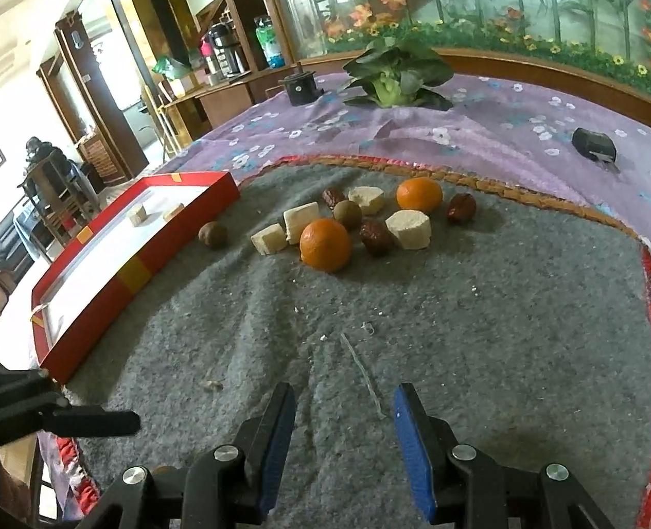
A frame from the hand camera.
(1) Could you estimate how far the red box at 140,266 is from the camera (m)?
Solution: 0.251 meters.
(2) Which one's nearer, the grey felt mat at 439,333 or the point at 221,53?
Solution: The grey felt mat at 439,333.
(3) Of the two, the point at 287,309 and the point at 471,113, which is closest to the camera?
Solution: The point at 287,309.
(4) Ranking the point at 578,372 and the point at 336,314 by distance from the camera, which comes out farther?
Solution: The point at 336,314.
